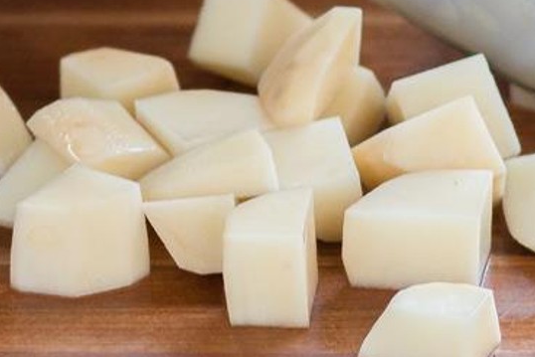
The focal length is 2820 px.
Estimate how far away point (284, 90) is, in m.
0.72
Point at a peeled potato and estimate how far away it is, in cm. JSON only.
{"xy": [436, 331], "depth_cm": 65.4}
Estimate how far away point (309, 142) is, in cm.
71.8
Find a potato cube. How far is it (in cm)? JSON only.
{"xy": [433, 145], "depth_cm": 70.7}
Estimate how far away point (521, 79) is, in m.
0.76
